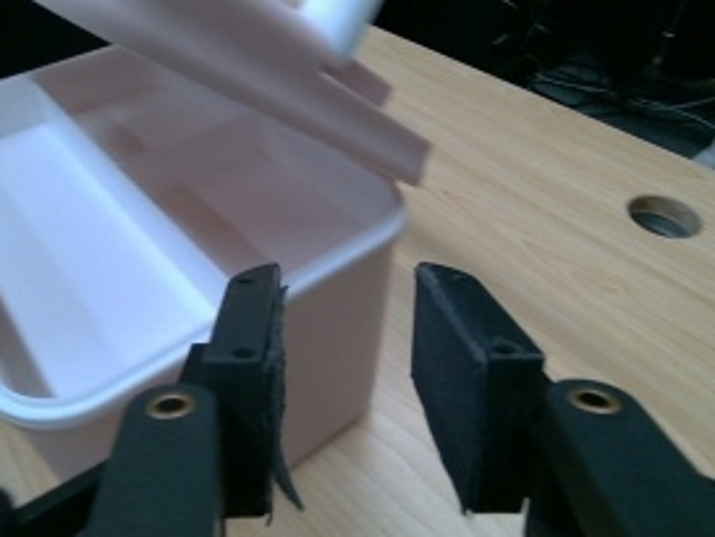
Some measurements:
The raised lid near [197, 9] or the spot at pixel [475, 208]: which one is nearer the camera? the raised lid near [197, 9]
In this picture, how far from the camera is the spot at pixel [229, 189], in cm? 26.3 cm
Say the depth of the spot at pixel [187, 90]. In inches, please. 12.4 in
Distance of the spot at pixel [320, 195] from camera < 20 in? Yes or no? yes
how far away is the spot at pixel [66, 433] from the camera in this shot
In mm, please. 149 mm
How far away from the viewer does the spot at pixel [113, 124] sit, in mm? 298 mm
